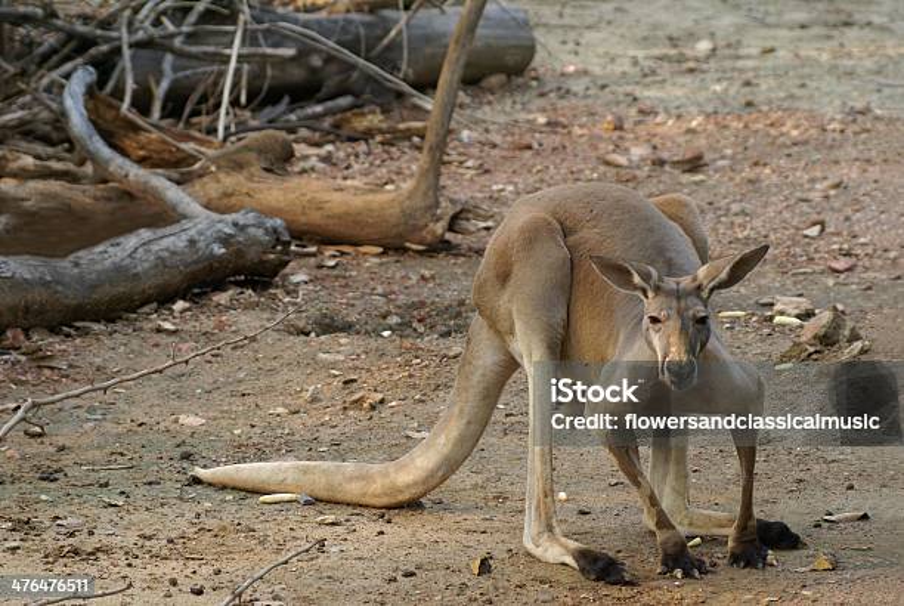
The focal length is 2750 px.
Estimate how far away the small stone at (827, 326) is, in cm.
1135.3
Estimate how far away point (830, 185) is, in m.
16.721
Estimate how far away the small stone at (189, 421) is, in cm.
1095.7
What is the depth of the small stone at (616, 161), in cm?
1799.6
